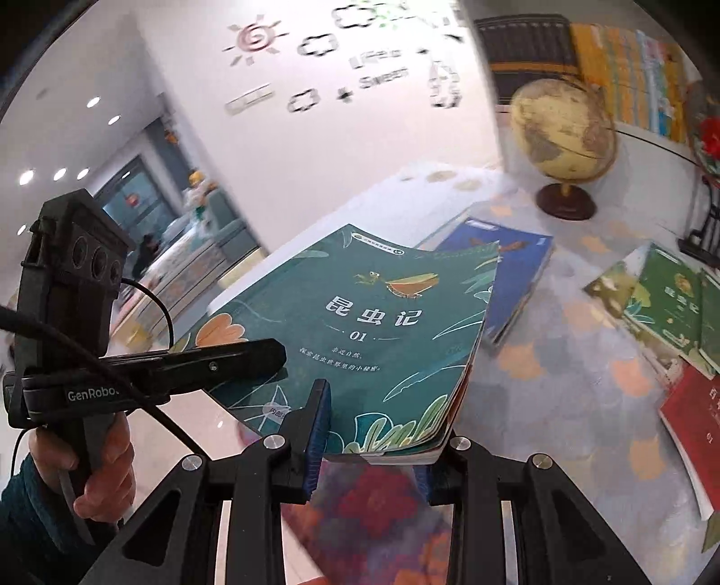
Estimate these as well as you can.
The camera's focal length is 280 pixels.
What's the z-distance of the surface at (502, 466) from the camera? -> Around 6.5 centimeters.
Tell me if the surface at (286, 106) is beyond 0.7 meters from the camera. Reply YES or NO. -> YES
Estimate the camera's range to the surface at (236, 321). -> The surface at (236, 321) sits about 16.8 centimeters away.
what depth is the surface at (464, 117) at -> Maybe 174.8 centimeters.
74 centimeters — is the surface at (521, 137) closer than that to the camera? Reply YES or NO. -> YES
